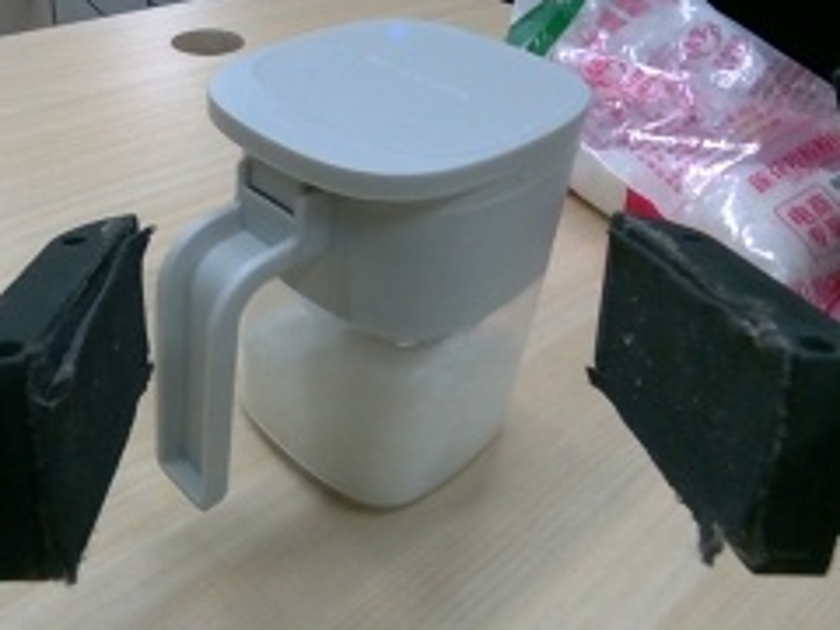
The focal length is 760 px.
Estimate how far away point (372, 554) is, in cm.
20.1
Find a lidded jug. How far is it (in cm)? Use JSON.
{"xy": [379, 250], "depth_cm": 16.2}
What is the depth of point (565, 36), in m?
0.380
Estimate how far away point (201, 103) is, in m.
0.430
